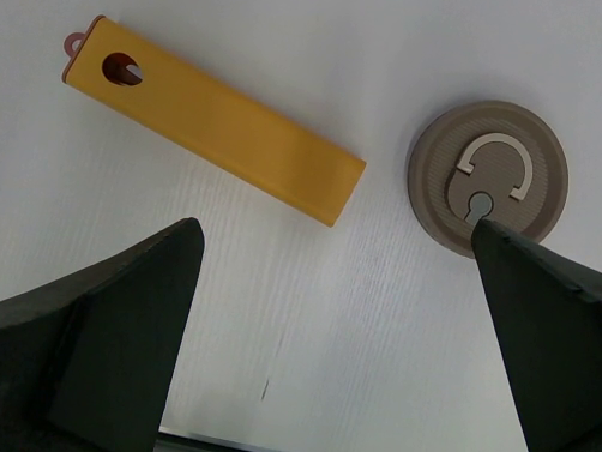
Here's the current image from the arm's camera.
In the camera image, which one lacks the other on its left side: the lid at <487, 179> or the block at <212, 121>?
(a) the block (b) the lid
-> (a) the block
Which direction would be a mistaken instruction for sliding from the lid at <487, 179> over to the block at <212, 121> in this image, right or left?
(a) right (b) left
-> (a) right
